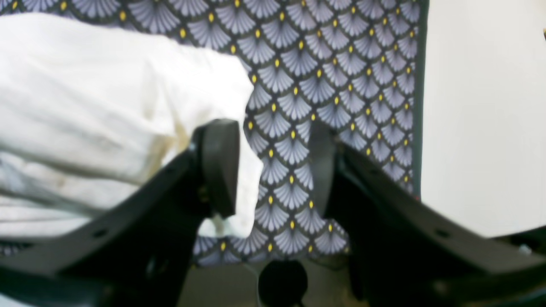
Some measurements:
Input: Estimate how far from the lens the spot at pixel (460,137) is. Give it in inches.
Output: 11.0 inches
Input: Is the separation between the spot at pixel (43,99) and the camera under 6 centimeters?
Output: nope
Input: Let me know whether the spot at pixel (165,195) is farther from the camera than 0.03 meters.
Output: yep
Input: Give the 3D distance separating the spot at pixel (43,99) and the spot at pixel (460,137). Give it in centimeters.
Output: 37.3 centimeters
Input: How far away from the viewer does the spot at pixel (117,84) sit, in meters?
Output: 0.121 meters
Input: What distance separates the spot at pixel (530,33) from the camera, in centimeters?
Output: 35.0 centimeters
